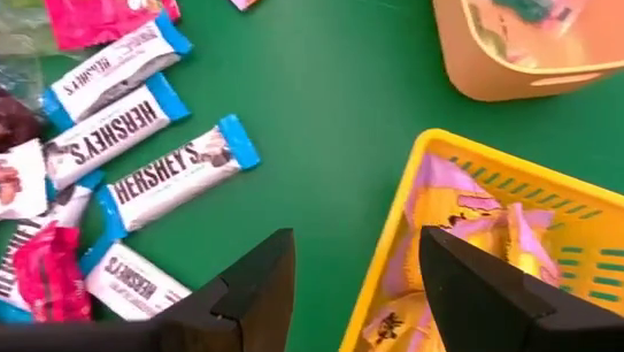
sensor-to-yellow basket at (608, 229) distance (m) = 0.172
range to pixel (569, 299) (m) = 0.063
distance camera to pixel (524, 239) (m) = 0.150
pixel (207, 111) observed depth (m) = 0.230
depth of pixel (272, 144) (m) = 0.225
pixel (485, 64) depth (m) = 0.178
lens-to-pixel (197, 150) distance (m) = 0.216
